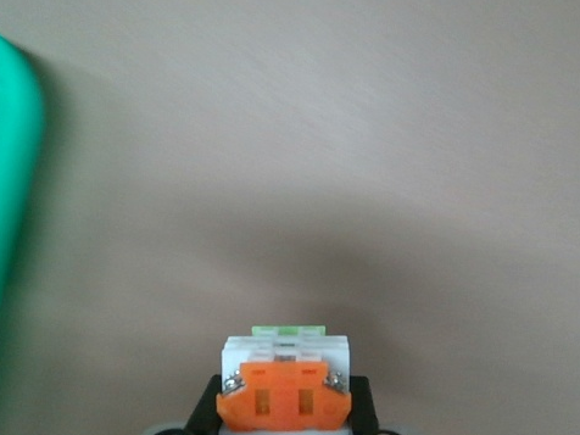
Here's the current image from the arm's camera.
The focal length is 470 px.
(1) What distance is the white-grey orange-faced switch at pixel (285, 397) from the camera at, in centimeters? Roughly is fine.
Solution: 13
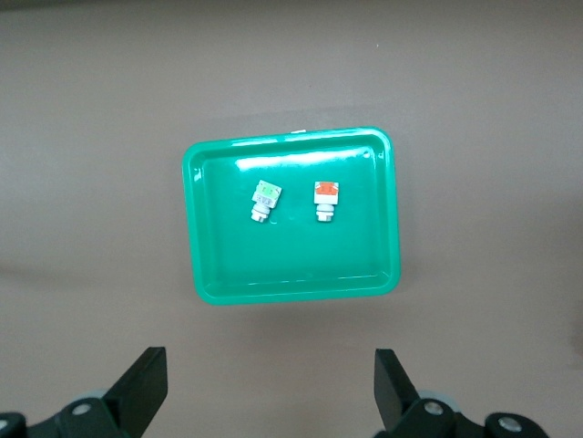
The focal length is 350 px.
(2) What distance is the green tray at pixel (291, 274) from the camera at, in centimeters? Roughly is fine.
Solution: 59
